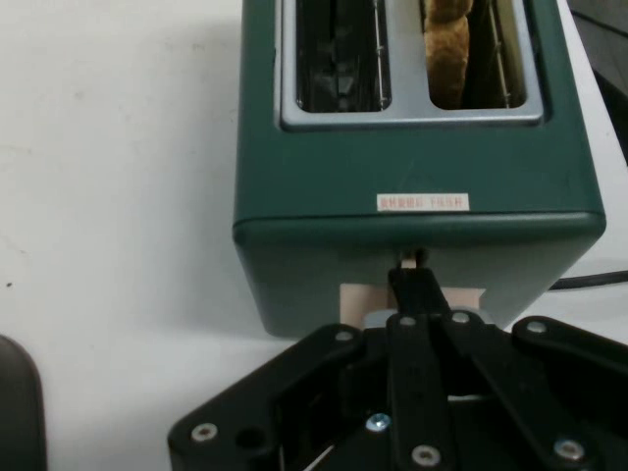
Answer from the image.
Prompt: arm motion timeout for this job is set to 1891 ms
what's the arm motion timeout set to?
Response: 1891 ms

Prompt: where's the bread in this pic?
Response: the bread is in the right-hand slot of the green appliance.

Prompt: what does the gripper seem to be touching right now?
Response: the toaster's front lever

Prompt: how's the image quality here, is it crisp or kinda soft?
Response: it's a bit soft and grainy, but the main things are still easy to make out.

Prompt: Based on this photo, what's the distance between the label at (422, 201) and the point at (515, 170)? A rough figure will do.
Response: 3 centimetres

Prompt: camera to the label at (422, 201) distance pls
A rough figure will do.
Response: 20 centimetres

